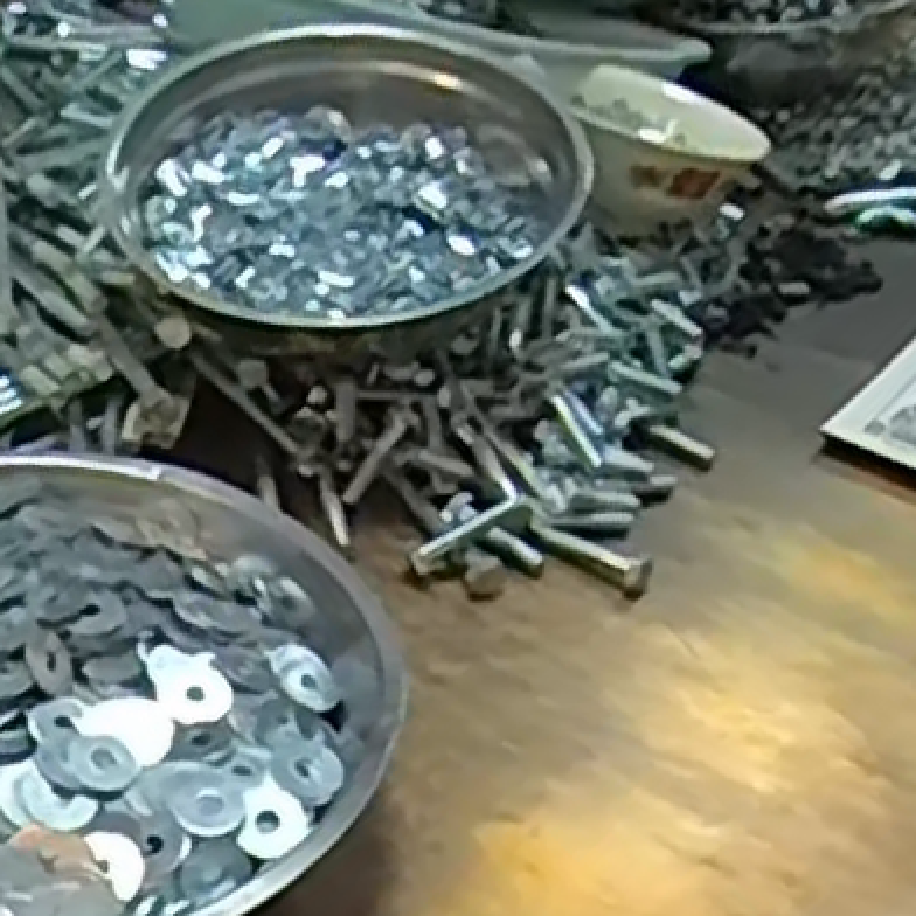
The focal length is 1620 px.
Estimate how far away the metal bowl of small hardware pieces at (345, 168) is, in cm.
75.7
